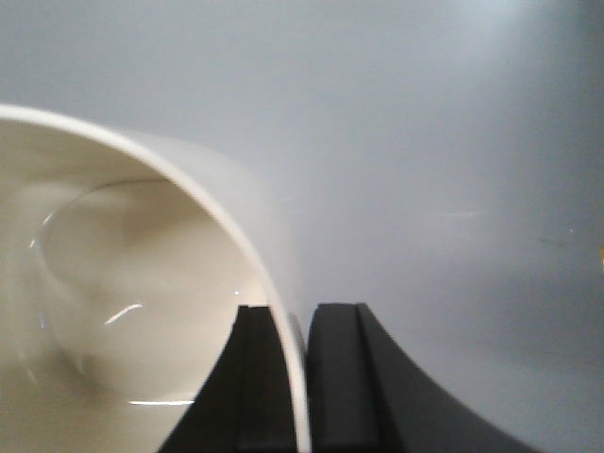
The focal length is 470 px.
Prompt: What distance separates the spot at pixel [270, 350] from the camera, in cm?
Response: Looks like 9.2 centimeters.

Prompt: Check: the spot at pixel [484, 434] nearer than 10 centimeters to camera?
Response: yes

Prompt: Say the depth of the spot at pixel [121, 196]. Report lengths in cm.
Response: About 16.1 centimeters.

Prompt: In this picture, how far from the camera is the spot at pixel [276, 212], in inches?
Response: It's roughly 14.7 inches from the lens.

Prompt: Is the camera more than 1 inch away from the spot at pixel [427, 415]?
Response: yes

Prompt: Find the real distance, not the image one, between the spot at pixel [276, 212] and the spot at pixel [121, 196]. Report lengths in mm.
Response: About 217 millimeters apart.

